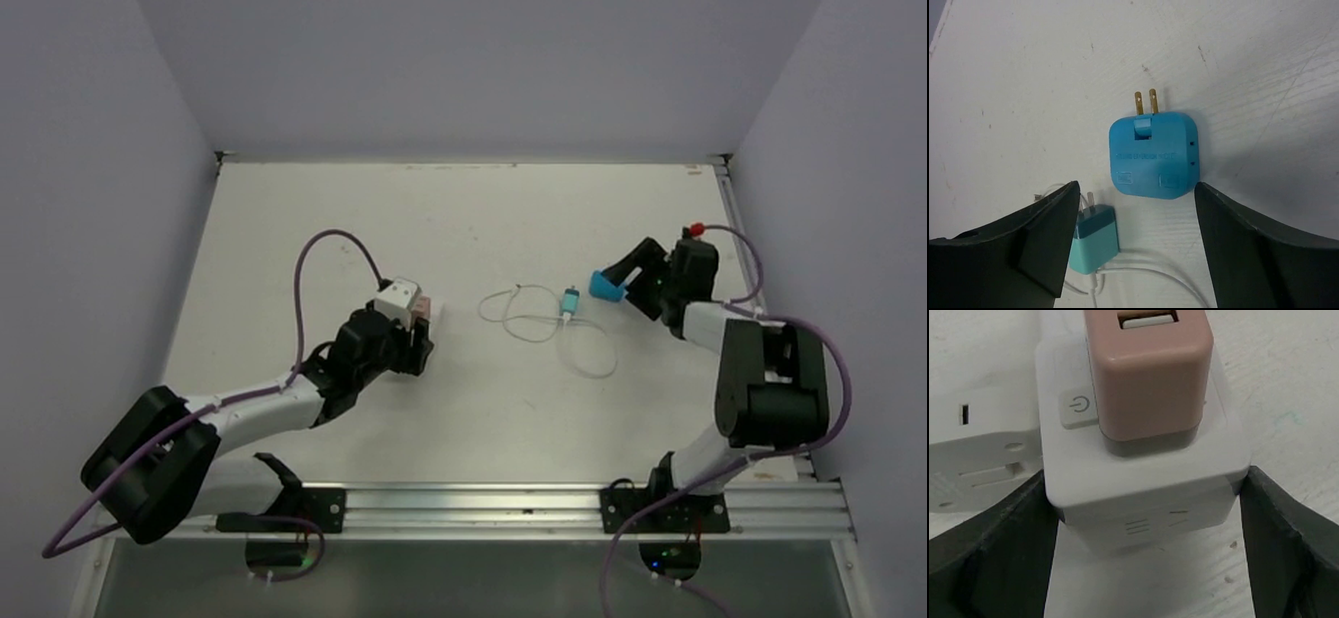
how far r the fingers from the socket located at [1182, 466]
My estimate: 0.030 metres.
Please report the distance between the fingertips and the pink plug located at [1144, 342].
Close to 0.069 metres.
